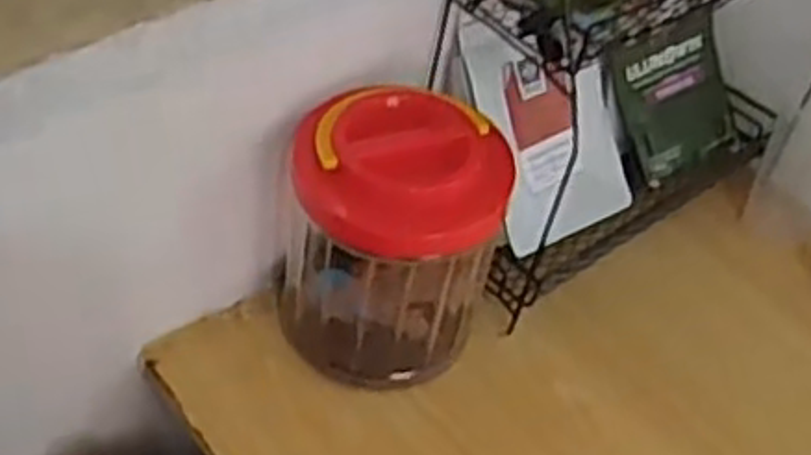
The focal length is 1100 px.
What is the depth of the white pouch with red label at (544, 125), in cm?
82.5
